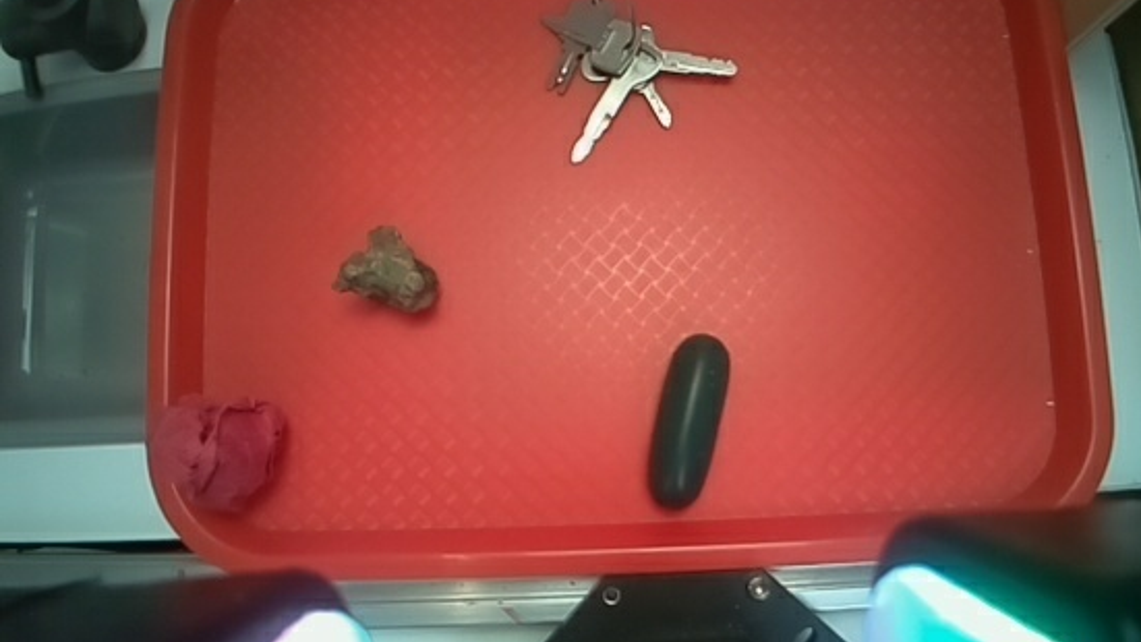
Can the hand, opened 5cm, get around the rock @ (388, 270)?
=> yes
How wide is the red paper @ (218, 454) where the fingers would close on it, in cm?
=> 4.5cm
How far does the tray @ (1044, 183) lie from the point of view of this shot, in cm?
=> 29.5cm
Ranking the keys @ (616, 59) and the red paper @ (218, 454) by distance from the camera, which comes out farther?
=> the keys
